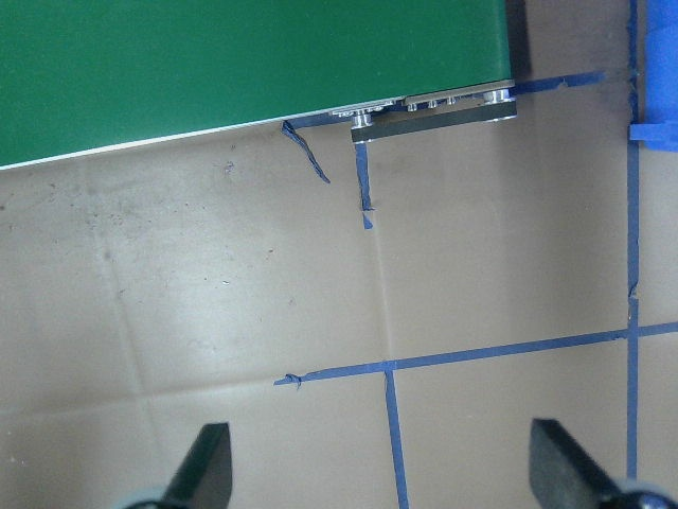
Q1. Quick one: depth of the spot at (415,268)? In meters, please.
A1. 0.460m.

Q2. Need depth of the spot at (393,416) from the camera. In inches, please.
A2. 19.6in.

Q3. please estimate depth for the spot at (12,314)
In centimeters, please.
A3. 47.2cm.

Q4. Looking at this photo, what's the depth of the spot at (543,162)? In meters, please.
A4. 0.436m.

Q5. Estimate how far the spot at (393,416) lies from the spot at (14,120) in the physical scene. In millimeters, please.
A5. 416mm.

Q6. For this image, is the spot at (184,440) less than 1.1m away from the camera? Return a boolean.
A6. True

